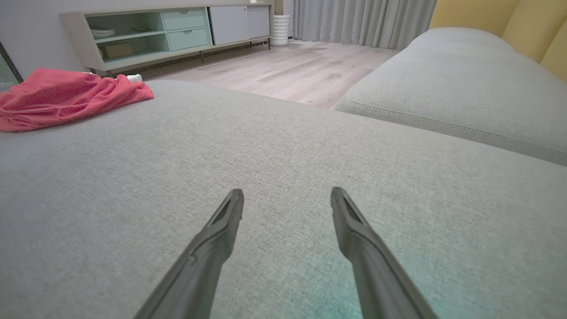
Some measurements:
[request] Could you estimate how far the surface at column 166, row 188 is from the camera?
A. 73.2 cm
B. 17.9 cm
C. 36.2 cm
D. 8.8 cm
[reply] B
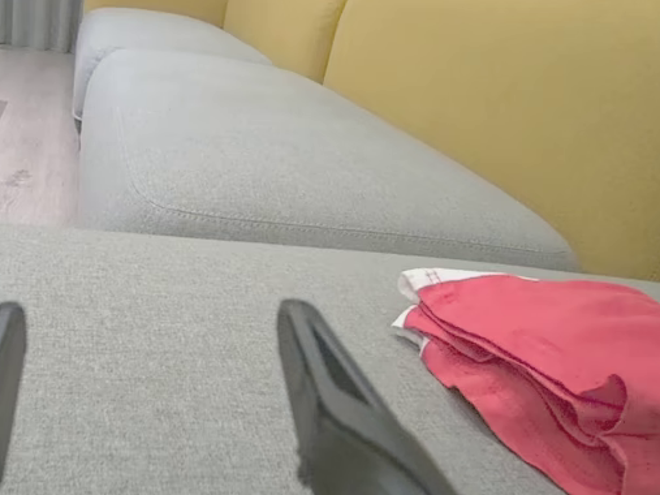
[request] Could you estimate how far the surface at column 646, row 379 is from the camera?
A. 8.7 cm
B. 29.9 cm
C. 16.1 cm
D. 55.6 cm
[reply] B
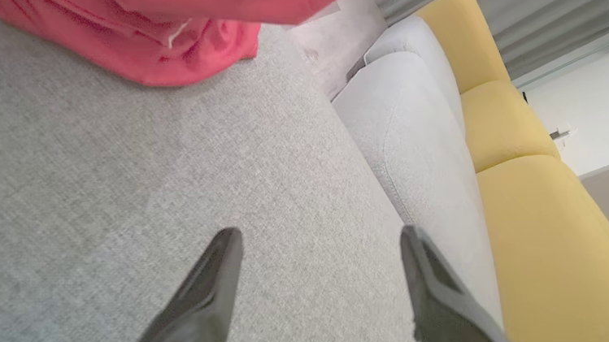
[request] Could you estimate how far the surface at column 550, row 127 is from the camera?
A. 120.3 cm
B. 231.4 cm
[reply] B
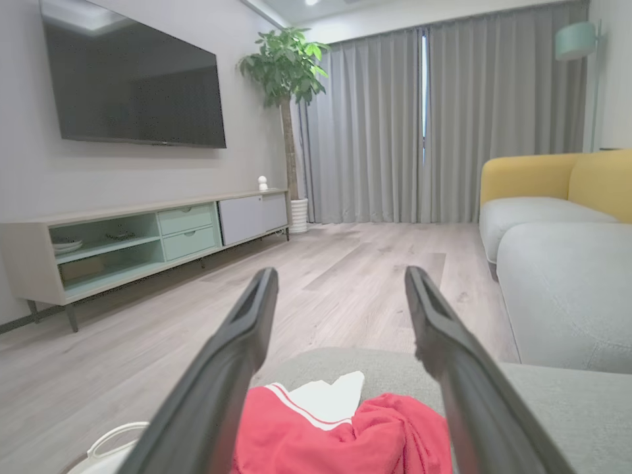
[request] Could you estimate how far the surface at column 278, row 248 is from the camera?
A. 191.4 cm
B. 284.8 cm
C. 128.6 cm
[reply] B
